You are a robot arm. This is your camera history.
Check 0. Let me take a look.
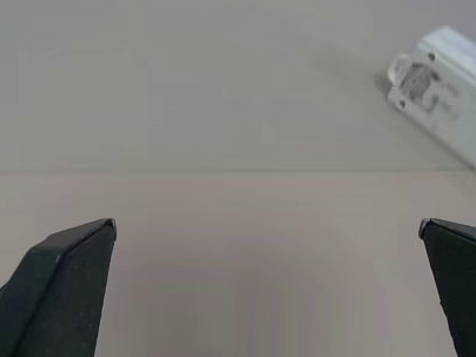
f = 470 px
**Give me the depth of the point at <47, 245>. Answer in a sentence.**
Measured from the camera, the point at <47, 245> is 78 mm away.

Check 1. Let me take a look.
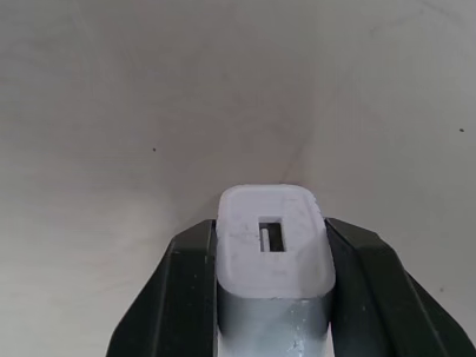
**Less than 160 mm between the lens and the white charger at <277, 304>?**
yes

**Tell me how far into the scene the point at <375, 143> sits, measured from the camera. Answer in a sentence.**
The photo places the point at <375, 143> at a depth of 102 mm.

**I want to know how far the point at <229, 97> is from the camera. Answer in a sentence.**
The depth of the point at <229, 97> is 96 mm.

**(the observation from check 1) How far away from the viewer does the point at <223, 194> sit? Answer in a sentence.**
Measured from the camera, the point at <223, 194> is 100 mm away.

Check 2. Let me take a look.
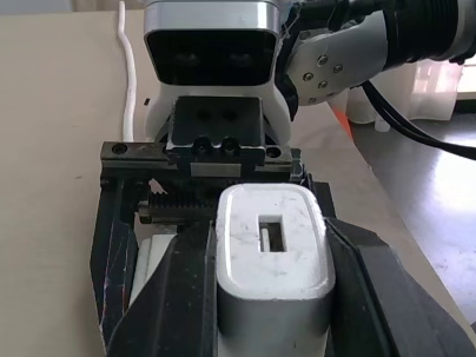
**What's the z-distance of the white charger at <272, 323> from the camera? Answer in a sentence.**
Relative to the camera, the white charger at <272, 323> sits at a depth of 83 mm.

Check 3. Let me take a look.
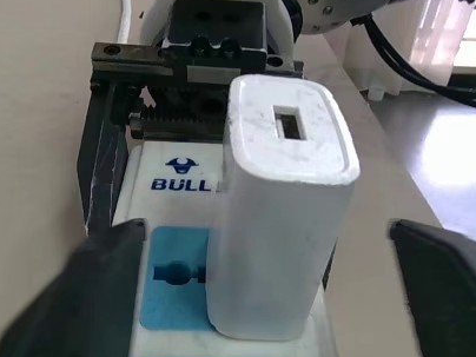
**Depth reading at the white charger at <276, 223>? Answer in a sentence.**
The distance between the lens and the white charger at <276, 223> is 89 mm.

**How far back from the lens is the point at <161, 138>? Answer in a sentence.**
The depth at the point at <161, 138> is 187 mm.

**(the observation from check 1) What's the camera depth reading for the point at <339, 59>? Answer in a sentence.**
The distance between the lens and the point at <339, 59> is 94 mm.

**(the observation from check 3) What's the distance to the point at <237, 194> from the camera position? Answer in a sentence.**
The point at <237, 194> lies at roughly 88 mm from the camera.

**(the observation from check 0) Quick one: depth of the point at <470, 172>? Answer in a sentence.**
The distance between the lens and the point at <470, 172> is 328 mm.

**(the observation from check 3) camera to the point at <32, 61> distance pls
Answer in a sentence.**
The distance from the camera to the point at <32, 61> comes out to 287 mm.

